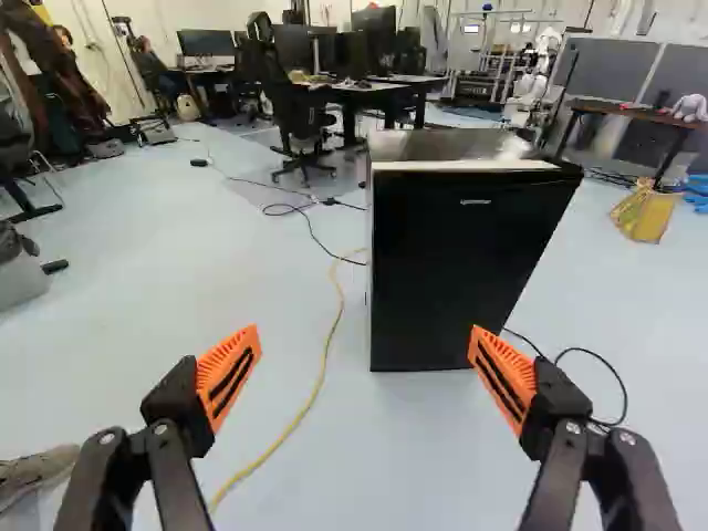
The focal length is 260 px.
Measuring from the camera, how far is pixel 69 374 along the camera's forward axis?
104.7 cm

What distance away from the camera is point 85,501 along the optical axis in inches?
3.08

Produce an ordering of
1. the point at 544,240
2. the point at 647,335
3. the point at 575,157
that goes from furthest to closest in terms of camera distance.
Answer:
the point at 575,157, the point at 647,335, the point at 544,240

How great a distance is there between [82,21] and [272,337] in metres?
6.246

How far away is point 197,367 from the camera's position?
13.0 cm

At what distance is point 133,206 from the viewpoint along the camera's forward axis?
2.264m

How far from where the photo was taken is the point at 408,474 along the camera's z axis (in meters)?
0.806

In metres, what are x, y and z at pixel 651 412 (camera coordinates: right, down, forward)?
(1.076, 0.511, 0.955)

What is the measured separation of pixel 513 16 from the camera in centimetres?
503.8

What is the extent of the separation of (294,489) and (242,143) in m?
4.232

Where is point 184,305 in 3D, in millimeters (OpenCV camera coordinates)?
(-930, 152, 1350)

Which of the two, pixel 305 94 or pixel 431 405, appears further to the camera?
pixel 305 94

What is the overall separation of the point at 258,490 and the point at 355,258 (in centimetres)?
119.0

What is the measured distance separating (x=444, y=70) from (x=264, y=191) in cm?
605.1

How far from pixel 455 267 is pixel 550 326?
0.875 m

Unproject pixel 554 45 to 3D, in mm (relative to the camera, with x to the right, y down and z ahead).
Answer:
(1687, -2052, 2273)

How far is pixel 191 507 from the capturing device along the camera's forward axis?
7.9 centimetres

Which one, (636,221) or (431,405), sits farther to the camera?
(636,221)

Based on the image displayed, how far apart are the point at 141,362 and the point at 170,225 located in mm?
1284

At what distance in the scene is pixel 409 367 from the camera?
105.6 centimetres

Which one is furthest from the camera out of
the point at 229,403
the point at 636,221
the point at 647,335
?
the point at 636,221

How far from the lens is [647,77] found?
91.84 inches

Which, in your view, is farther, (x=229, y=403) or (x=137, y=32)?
(x=137, y=32)
